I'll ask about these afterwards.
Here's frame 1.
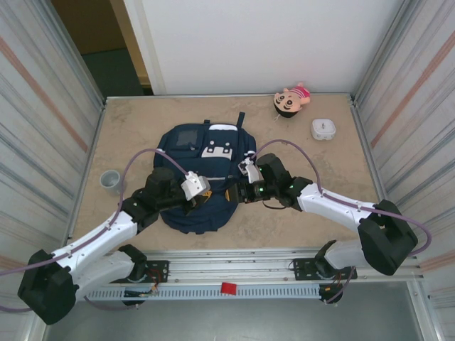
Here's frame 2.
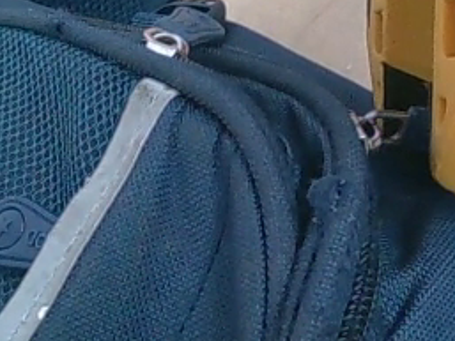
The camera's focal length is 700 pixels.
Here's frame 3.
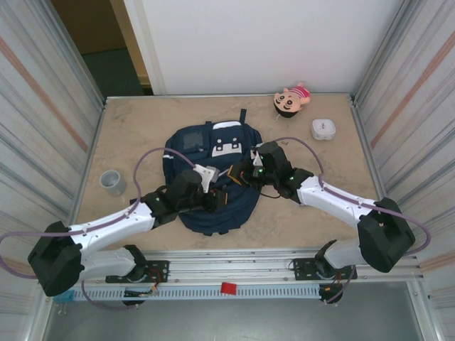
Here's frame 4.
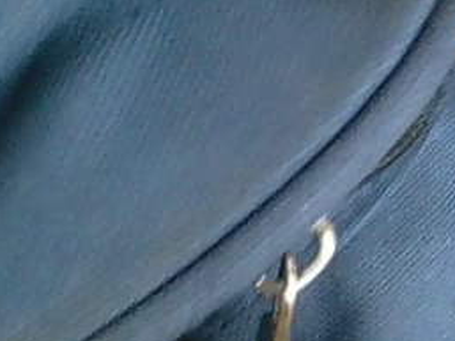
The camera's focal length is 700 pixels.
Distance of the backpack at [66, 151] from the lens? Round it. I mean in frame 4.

That's 3 inches.

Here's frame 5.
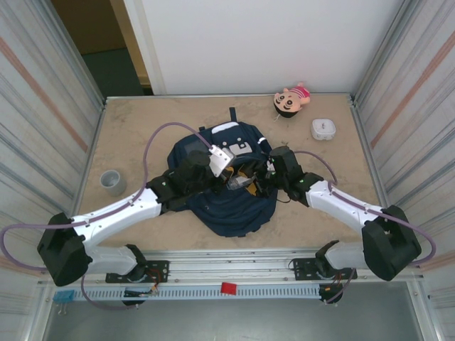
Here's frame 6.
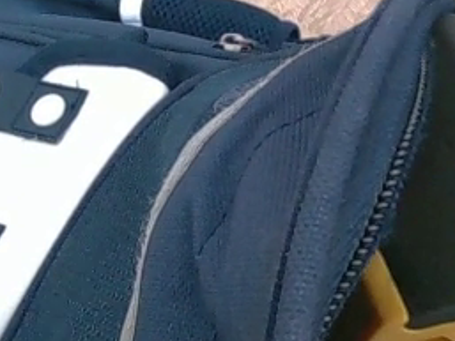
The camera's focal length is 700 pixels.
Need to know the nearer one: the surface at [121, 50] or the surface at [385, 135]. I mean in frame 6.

Closer: the surface at [385, 135]

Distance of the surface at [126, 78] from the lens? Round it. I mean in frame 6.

Estimated at 11 inches.

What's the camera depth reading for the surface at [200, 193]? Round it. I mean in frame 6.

Around 5 inches.

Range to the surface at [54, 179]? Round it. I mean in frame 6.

It's 10 inches away.

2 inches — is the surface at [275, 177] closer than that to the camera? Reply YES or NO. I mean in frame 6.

NO

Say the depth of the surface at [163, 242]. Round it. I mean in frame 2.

About 5 inches from the camera.

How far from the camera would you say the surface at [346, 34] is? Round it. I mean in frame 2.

13 inches.

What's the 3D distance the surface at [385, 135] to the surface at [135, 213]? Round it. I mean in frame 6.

Approximately 6 inches.

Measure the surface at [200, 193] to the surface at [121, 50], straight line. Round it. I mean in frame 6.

Around 7 inches.

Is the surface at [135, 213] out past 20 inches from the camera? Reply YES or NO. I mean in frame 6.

NO

